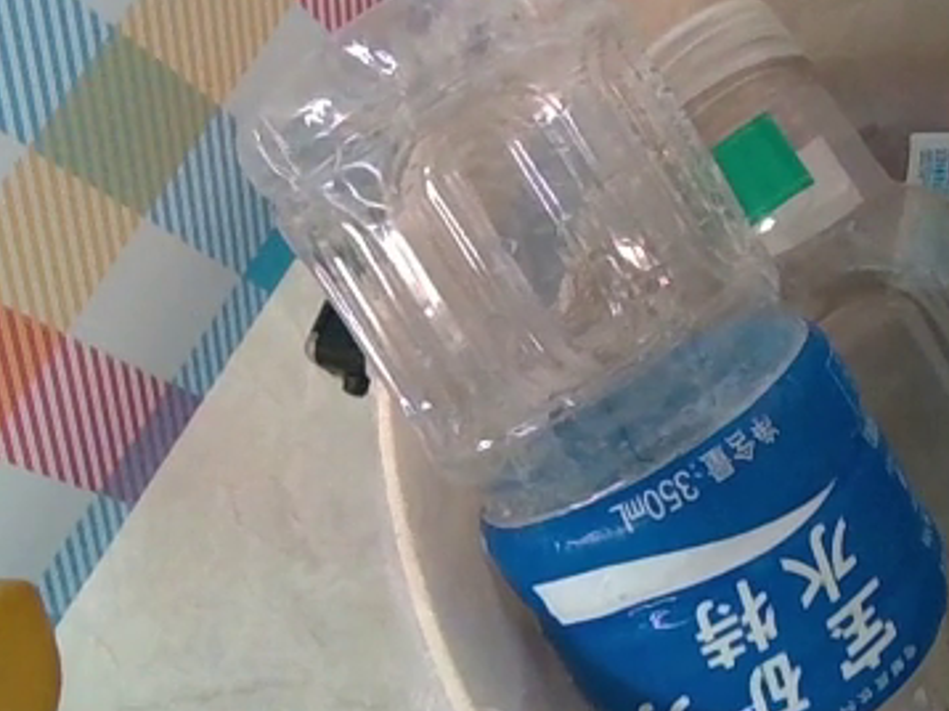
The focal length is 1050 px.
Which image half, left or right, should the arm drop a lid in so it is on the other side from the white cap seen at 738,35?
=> left
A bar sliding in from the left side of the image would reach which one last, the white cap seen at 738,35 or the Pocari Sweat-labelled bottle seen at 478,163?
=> the white cap
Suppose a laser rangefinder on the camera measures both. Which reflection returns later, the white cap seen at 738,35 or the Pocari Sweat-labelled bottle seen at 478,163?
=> the white cap
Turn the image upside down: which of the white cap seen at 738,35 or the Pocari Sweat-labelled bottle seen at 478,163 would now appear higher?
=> the Pocari Sweat-labelled bottle
